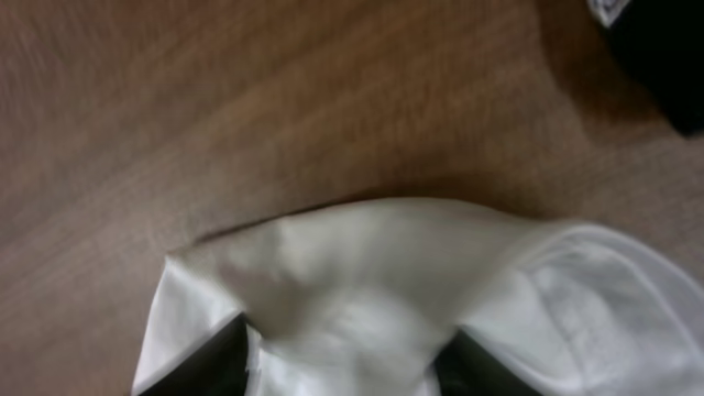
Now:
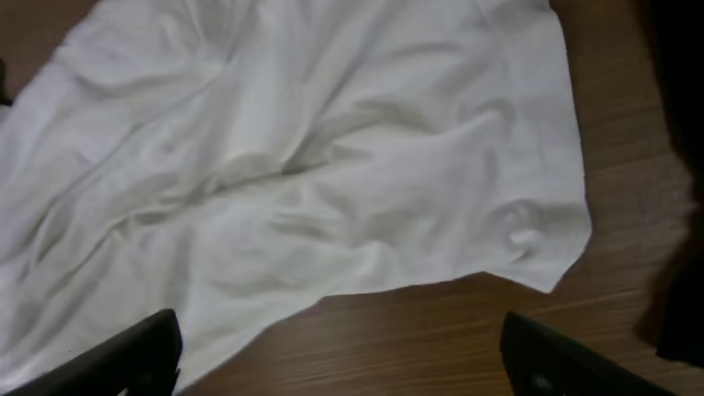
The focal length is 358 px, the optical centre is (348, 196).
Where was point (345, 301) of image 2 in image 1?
out of view
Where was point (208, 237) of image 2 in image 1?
out of view
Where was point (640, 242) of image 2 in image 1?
out of view
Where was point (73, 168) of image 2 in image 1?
out of view
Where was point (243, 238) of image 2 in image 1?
out of view
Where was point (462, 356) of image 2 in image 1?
out of view
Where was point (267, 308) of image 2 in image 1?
out of view
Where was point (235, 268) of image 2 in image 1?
out of view
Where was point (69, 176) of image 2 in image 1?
out of view
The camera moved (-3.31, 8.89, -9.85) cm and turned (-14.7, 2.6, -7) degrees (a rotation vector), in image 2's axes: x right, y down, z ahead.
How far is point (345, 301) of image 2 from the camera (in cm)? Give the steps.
Same point in image 1: out of view, so can't triangulate
Depth: about 27.8 cm
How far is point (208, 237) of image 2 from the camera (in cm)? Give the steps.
Same point in image 1: out of view, so can't triangulate
Depth: about 27.8 cm
